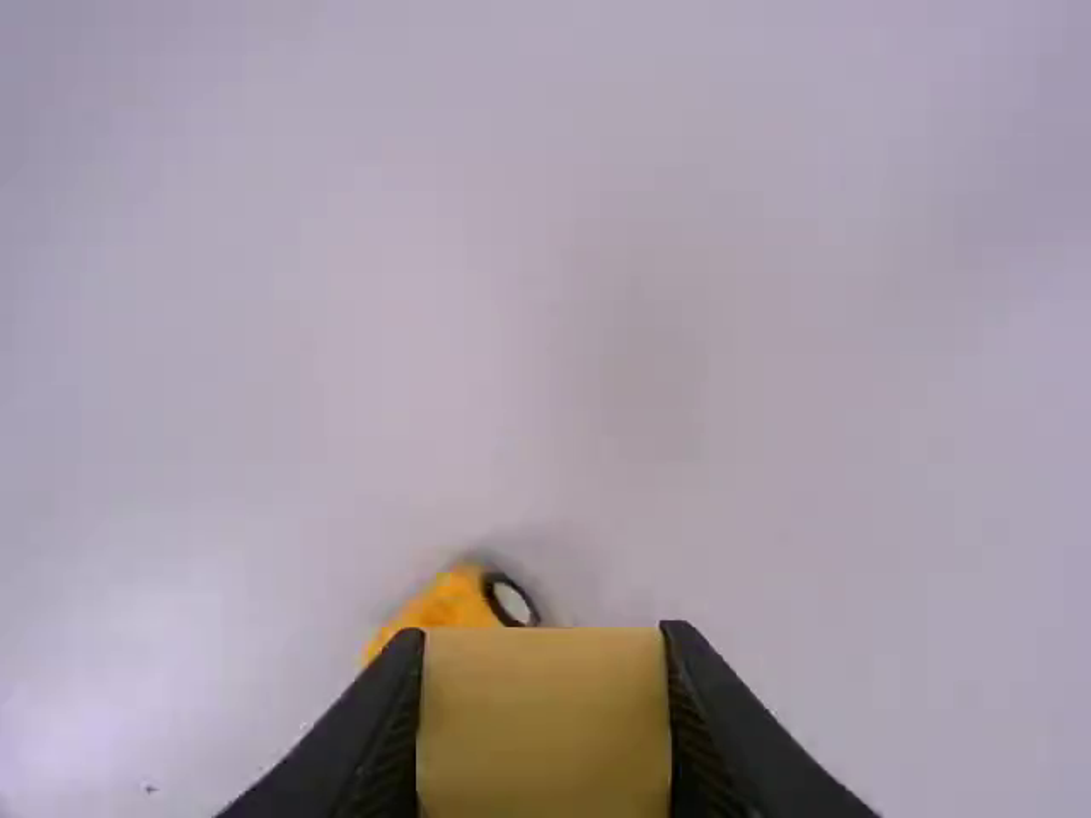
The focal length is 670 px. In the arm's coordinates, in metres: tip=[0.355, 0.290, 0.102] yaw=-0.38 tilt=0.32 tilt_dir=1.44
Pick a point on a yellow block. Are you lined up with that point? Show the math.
Yellow block: at (544, 725)
Where the gripper would land: (552, 661)
Error right in the image: about 0.000 m
Error up in the image: about -0.002 m
Image right, in the arm's axes = (cos(yaw), sin(yaw)) = (cos(-0.38), sin(-0.38)) = (0.929, -0.371)
Image up, in the arm's axes = (-sin(yaw), cos(yaw)) = (0.371, 0.929)
Move = error right * image right + error up * image up = 0.000 * (0.929, -0.371) + (-0.002) * (0.371, 0.929) = (-0.001, -0.002) m
New position = tip + move = (0.355, 0.290) + (-0.001, -0.002) = (0.354, 0.288) m
Length of the move = sqrt((-0.001)^2 + (-0.002)^2) = 0.002 m
Lined up (within 0.02 m)? 0.002 < 0.02, so yes
